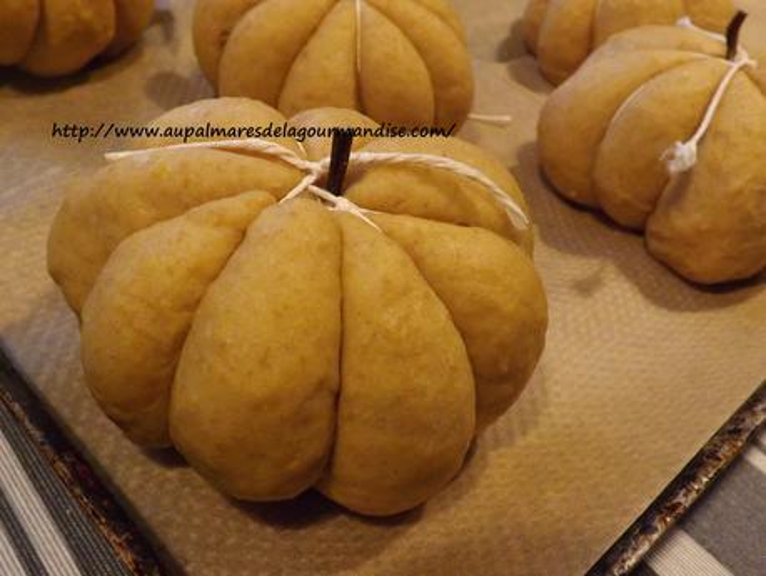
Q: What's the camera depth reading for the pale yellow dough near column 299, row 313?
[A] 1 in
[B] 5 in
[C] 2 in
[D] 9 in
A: [D] 9 in
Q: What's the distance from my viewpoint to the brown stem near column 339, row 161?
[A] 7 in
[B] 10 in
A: [B] 10 in
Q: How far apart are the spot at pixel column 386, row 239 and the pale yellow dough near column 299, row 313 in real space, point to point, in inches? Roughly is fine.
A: 1 in.
